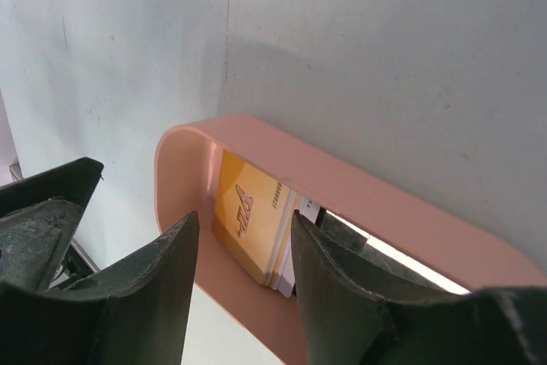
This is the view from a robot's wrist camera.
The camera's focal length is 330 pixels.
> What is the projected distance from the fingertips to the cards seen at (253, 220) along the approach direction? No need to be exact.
2 centimetres
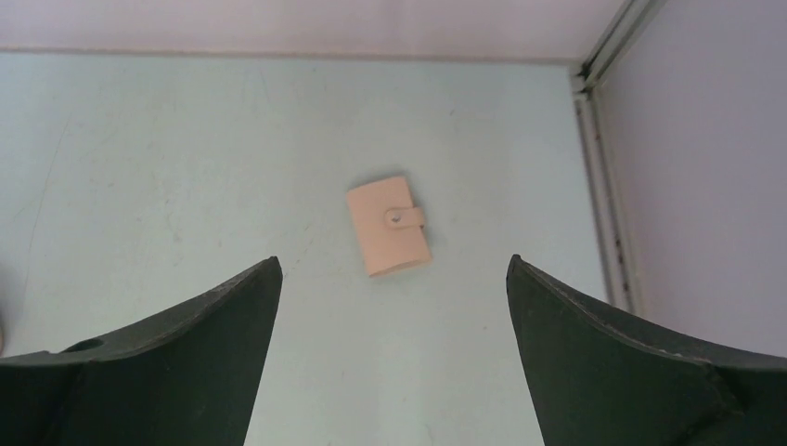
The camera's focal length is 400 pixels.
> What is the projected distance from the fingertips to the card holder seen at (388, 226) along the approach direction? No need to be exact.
20 centimetres
